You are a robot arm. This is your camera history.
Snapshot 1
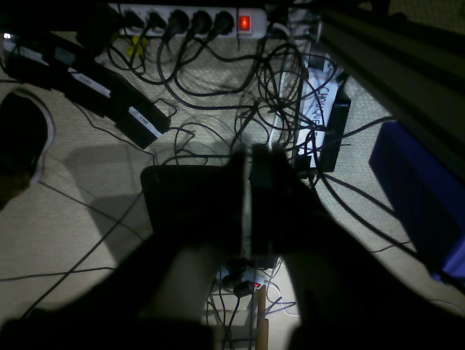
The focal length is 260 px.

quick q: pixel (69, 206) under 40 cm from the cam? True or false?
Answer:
false
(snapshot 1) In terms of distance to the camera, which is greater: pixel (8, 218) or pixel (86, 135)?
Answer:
pixel (8, 218)
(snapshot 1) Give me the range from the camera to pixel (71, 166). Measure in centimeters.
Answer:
86
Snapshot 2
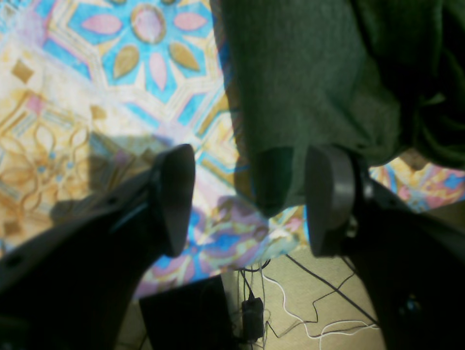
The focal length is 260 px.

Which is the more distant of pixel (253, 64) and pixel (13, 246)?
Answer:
pixel (13, 246)
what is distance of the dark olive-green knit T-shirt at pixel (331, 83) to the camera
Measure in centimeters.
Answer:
15
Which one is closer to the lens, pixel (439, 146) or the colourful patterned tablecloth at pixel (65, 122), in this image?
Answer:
colourful patterned tablecloth at pixel (65, 122)
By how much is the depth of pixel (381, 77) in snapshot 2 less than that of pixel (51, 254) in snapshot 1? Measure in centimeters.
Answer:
92
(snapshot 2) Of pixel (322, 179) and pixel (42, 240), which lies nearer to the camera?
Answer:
pixel (42, 240)
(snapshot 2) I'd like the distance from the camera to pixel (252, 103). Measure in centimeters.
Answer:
14
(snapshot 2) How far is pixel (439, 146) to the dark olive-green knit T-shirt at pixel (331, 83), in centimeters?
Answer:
10
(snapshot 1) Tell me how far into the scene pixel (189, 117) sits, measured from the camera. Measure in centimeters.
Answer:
75
